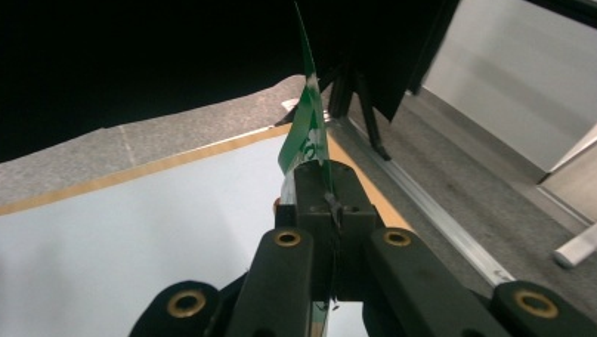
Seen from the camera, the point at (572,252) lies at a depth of 121.6 centimeters.
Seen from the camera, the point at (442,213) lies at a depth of 133.9 centimeters.
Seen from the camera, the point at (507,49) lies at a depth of 140.0 centimeters.
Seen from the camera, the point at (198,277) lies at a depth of 37.1 centimeters.
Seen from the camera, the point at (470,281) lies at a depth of 116.8 centimeters.
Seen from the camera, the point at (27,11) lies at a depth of 71.4 centimeters.
